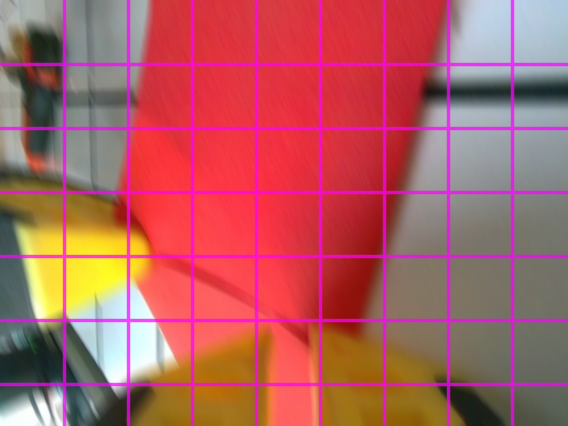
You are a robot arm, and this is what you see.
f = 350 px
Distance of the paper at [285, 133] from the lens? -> 9.9 centimeters or so.
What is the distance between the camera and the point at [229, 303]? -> Roughly 12.1 centimeters.
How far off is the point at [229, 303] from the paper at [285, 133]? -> Just about 6.1 centimeters.
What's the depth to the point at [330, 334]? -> 8.3 centimeters.
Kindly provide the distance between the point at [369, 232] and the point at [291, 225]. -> Looks like 2.4 centimeters.
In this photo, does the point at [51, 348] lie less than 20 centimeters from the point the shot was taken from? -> no
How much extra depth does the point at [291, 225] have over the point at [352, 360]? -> The gap is 3.0 centimeters.
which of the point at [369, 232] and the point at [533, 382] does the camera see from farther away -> That's the point at [369, 232].
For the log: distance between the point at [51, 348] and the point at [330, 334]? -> Close to 40.8 centimeters.
